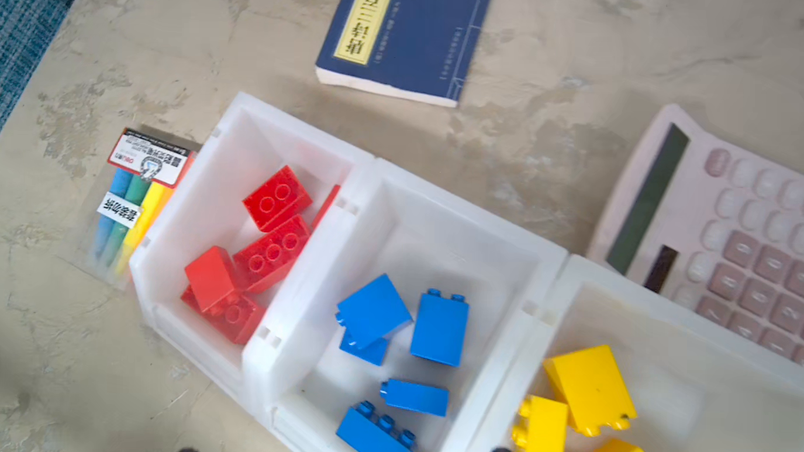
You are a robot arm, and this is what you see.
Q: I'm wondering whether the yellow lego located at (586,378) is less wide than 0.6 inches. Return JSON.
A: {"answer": false}
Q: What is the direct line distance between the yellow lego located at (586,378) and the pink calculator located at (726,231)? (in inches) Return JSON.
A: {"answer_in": 4.8}
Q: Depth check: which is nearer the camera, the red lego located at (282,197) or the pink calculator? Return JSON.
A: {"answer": "pink calculator"}
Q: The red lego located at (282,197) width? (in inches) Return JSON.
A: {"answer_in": 1.9}
